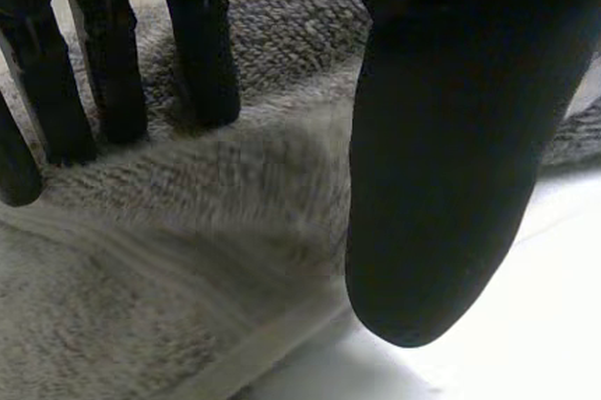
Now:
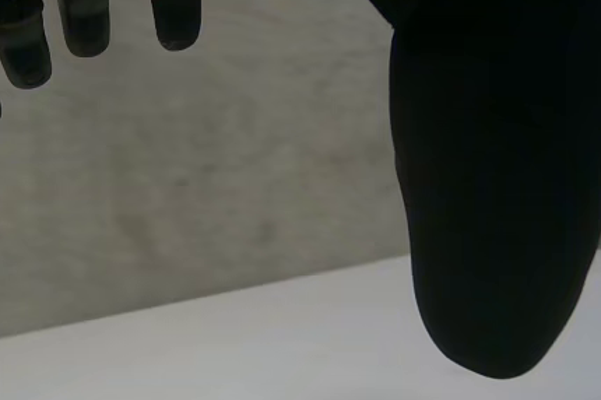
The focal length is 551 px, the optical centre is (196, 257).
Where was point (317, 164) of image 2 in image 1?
out of view
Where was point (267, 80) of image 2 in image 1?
out of view
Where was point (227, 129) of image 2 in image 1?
out of view
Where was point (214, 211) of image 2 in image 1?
out of view
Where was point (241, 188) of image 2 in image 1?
out of view
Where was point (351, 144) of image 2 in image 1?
out of view
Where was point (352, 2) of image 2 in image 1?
out of view
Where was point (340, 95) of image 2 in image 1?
out of view
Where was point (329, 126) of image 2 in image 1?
out of view
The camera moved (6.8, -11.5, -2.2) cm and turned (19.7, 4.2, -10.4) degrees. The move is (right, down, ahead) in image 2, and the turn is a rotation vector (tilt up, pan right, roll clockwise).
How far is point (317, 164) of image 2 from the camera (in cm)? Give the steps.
In image 1: out of view, so can't triangulate
Estimated depth ≈ 75.9 cm
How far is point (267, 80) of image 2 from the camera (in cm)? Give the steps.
In image 1: out of view, so can't triangulate
Estimated depth ≈ 71.1 cm
